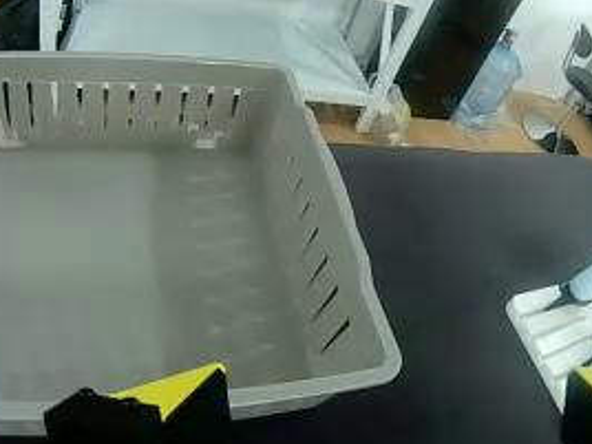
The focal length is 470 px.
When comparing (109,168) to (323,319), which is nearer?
(323,319)

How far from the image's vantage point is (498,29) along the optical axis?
5.185 feet

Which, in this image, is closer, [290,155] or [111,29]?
[290,155]

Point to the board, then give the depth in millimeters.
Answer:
(533,316), 332 millimeters

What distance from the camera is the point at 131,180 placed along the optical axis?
33.3 cm

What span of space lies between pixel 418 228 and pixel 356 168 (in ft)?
0.252

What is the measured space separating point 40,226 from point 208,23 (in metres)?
1.573

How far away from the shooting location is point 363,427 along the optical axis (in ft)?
0.826

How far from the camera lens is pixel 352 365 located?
23.0 cm

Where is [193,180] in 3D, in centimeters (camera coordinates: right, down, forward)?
(-7.9, -3.1, 34.9)

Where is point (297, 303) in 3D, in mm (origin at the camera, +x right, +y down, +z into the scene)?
(0, 51, 290)

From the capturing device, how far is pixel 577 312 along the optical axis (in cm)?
34.7

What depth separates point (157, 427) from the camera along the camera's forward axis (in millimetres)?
82

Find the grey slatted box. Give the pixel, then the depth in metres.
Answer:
(354, 270), 0.234 metres

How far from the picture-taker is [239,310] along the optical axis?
290mm

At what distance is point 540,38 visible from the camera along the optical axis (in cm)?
207.8

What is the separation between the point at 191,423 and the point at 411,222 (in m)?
0.308

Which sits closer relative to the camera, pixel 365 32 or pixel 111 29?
pixel 111 29

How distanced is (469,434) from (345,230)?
0.155 m
